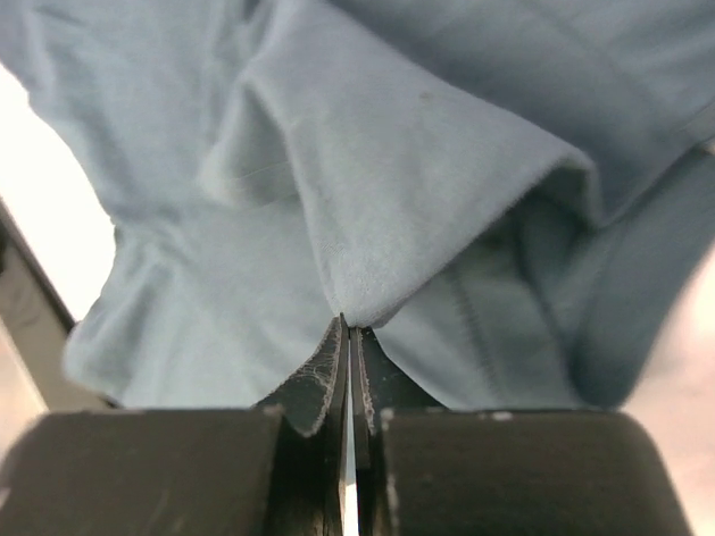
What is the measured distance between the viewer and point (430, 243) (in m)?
0.126

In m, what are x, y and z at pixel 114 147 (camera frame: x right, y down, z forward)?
(-0.167, -0.083, 0.302)

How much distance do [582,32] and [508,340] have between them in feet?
0.333

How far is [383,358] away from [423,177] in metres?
0.054

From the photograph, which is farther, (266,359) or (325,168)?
(266,359)

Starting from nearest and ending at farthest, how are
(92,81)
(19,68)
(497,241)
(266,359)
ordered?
1. (497,241)
2. (266,359)
3. (92,81)
4. (19,68)

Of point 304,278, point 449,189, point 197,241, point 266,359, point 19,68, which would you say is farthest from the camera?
point 19,68

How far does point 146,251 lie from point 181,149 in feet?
0.258

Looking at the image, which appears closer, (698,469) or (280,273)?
(698,469)

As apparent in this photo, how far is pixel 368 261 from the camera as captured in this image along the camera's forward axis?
135 mm

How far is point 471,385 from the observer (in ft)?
0.560

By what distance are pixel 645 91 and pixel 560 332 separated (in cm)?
7.7

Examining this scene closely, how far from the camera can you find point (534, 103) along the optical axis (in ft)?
0.471

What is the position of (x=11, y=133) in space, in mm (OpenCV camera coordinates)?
(-335, -131, 426)

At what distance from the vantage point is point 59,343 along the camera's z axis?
0.429m

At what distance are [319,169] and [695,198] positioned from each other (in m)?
0.109

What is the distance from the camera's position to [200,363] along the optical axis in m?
0.282

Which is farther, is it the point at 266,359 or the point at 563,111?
the point at 266,359

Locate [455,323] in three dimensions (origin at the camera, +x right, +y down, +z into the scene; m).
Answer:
(0.038, 0.021, 0.171)

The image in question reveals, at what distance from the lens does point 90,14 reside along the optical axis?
303 mm

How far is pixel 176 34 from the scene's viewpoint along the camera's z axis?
248mm

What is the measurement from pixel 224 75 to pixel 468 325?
0.175m

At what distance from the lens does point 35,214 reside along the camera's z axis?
1.375 ft
